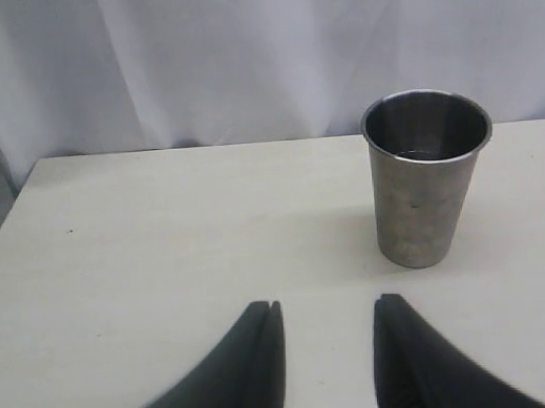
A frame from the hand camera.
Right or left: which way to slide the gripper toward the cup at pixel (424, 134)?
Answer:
I'd say right.
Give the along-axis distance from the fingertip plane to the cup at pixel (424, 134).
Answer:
31.1 cm more.
